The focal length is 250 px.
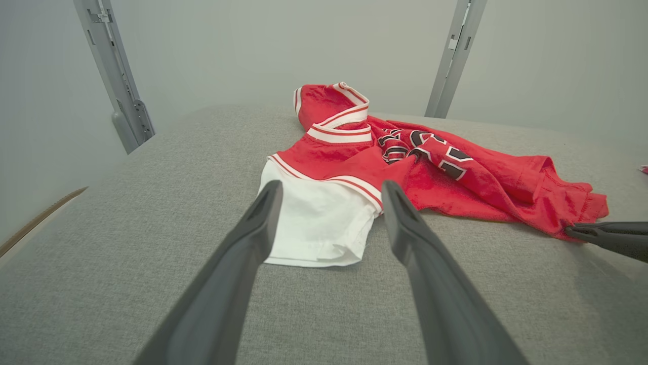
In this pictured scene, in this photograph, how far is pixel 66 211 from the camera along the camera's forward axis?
0.859ft

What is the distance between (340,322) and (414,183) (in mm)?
167

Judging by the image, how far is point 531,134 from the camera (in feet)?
1.55

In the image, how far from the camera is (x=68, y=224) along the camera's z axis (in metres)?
0.24

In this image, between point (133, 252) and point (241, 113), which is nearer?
point (133, 252)

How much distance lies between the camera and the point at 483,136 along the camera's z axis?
435 millimetres

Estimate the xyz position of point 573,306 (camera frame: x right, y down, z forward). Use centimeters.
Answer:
(21.4, 11.3, 19.8)

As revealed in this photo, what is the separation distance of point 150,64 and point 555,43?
1.22 metres

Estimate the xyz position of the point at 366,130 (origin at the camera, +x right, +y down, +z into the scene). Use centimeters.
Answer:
(5.8, -6.0, 32.9)

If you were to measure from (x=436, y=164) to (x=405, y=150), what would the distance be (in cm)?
4.1

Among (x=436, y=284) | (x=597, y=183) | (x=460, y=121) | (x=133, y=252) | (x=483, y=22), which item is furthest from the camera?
(x=483, y=22)

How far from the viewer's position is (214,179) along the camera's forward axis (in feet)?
0.97

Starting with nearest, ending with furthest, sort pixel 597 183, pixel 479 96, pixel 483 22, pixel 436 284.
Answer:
pixel 436 284 < pixel 597 183 < pixel 483 22 < pixel 479 96

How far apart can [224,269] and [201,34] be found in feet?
2.77

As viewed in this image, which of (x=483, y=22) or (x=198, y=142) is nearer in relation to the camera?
(x=198, y=142)

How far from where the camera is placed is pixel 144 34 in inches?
28.05

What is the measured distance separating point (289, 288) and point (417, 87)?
2.473 feet

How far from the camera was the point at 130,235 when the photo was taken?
22.8 centimetres

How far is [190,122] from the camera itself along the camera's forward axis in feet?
1.44

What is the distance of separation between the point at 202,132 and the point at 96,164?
1.628ft

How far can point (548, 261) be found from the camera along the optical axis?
0.744ft

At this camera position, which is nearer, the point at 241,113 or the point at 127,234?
the point at 127,234

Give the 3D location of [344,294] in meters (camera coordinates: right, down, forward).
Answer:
(0.018, 0.097, 0.200)
